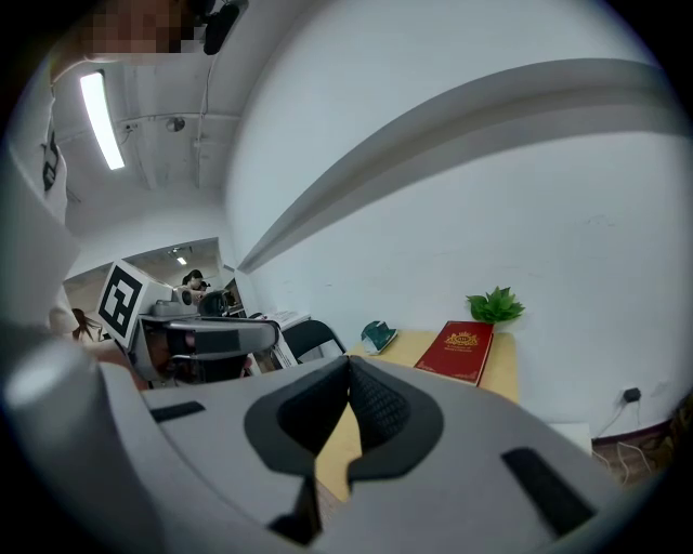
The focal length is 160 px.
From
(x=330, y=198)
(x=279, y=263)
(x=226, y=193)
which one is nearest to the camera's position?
(x=330, y=198)

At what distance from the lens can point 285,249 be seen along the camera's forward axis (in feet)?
4.469

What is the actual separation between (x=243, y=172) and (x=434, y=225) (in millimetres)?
1882

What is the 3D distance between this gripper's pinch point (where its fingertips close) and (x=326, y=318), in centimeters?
111.5

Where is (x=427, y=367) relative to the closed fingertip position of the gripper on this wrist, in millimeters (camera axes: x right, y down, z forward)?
(222, 199, 283)

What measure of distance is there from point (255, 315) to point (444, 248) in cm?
289.2

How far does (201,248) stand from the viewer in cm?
454.1

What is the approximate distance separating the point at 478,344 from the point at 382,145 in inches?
28.85

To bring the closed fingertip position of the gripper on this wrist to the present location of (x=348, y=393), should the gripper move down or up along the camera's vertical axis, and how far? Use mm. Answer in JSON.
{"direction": "down", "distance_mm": 29}

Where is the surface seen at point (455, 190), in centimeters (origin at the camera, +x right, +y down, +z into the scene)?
(35.4, -28.2, 45.3)

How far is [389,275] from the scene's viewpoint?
2.370 ft

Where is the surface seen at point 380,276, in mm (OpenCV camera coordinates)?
(148, 4, 754)

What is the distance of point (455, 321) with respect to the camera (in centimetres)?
54.8

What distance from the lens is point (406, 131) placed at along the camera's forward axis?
1.402 feet

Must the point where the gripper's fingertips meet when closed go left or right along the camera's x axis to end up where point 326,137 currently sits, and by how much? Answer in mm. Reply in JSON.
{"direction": "left", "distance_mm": 86}

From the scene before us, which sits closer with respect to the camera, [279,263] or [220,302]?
[220,302]

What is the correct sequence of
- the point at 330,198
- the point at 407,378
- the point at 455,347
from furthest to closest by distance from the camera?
the point at 330,198 → the point at 455,347 → the point at 407,378

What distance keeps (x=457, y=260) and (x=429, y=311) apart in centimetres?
23.6

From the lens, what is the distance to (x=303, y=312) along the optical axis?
1416 mm

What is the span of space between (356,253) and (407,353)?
51.2 centimetres

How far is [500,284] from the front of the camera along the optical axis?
42.3 centimetres

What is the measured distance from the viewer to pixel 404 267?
0.660 metres

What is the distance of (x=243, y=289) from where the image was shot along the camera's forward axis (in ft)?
8.834

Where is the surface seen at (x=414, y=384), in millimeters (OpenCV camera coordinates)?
(32, 53, 68)

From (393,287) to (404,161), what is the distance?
0.524 m

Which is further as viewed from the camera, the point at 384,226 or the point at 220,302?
the point at 220,302
